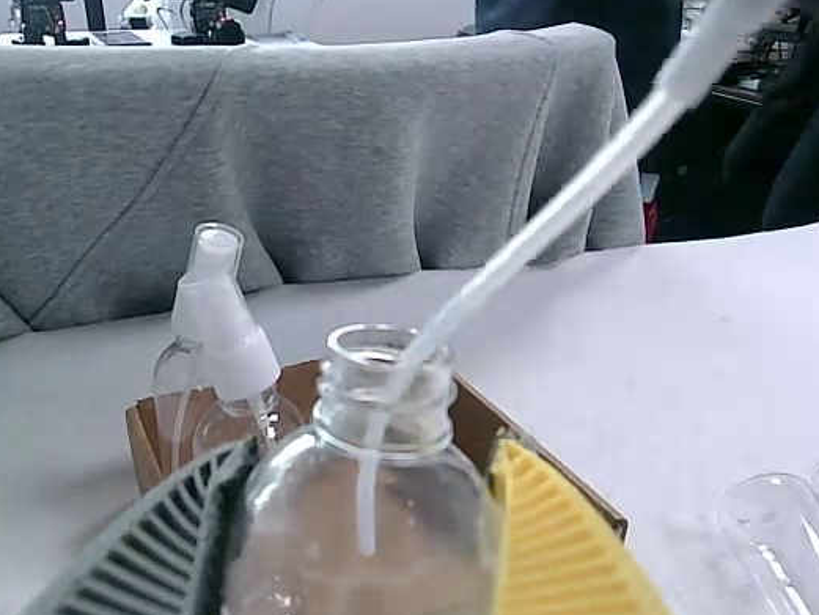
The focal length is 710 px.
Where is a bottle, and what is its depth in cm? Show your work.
Position in the image: (319, 612)
Endpoints: (243, 504), (496, 508)
Apparent size = sqrt((496 - 243)**2 + (508 - 504)**2) = 253 px
Actual size ~ 3.8 cm
Distance from the camera = focal length * actual size / apparent size = 710 * 3.8 / 253 = 10.7 cm
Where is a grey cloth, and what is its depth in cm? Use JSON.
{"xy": [22, 187], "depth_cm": 41.0}
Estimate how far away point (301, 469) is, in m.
0.107
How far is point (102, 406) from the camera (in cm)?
44.4
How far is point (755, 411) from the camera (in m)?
0.395
